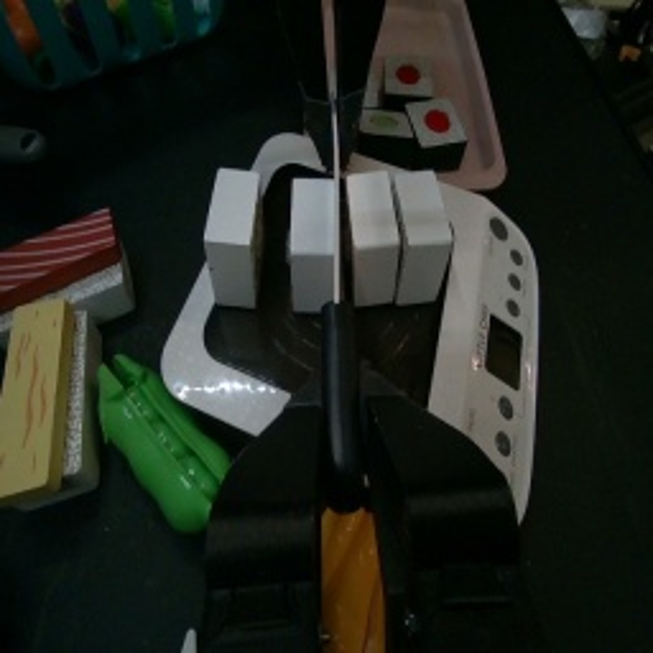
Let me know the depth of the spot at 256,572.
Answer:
0.070 meters
